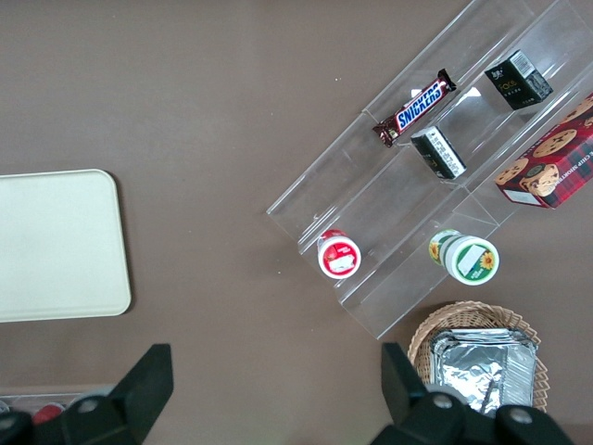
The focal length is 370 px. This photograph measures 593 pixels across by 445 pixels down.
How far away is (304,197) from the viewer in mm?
622

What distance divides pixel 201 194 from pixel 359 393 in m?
0.458

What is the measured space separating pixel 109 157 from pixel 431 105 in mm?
508

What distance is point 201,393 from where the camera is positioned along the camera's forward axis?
67.2 centimetres

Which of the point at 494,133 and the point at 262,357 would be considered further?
the point at 262,357

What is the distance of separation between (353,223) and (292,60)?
283 millimetres

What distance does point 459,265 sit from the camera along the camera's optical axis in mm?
394

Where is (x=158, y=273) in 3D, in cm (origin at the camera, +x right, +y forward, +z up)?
(-25.0, 64.2, -9.3)

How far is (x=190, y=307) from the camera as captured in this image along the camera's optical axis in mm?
651

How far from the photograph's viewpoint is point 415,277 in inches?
23.45

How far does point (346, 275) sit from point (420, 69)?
363mm

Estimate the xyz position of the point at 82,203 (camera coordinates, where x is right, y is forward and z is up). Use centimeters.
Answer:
(-36.8, 62.1, 2.7)

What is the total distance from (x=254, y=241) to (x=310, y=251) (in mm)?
100

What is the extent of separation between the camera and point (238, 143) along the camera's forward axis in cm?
60.8

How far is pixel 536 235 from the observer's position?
0.636 metres

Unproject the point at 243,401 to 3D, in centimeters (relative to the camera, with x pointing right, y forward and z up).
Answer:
(-10.8, 67.5, -33.3)

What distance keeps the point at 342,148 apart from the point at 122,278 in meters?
0.436

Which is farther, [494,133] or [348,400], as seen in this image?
[348,400]

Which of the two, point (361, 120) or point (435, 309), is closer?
point (361, 120)

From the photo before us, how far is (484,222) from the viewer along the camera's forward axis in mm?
561

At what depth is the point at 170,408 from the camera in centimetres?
67.3
